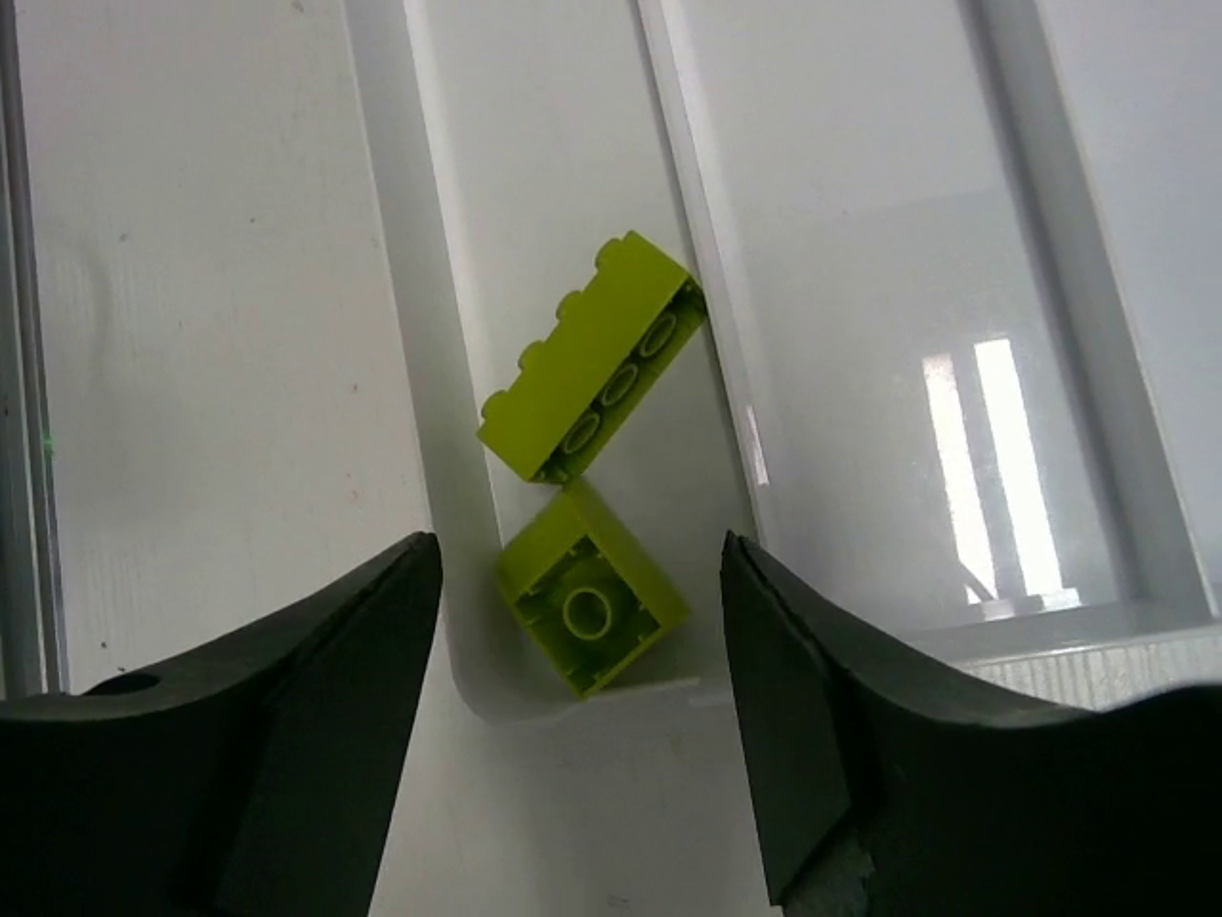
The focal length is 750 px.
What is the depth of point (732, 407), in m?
0.196
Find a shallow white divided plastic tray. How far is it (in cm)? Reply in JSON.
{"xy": [930, 478], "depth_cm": 18.3}
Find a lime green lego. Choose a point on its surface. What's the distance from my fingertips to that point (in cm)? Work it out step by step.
Where the fingertips would meet: at (579, 553), depth: about 14.9 cm
Lime green lego: at (621, 329), depth: about 17.6 cm
Ahead = object depth - fingertip depth = 17.6 - 14.9 = 2.7 cm
Right of the fingertips: about 0.9 cm
Down from the fingertips: about -5.0 cm
Total distance = sqrt(ahead^2 + right^2 + down^2) = sqrt(2.7^2 + 0.9^2 + (-5.0)^2) = 5.8 cm
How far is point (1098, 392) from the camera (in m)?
0.172
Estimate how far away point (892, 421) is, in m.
0.187
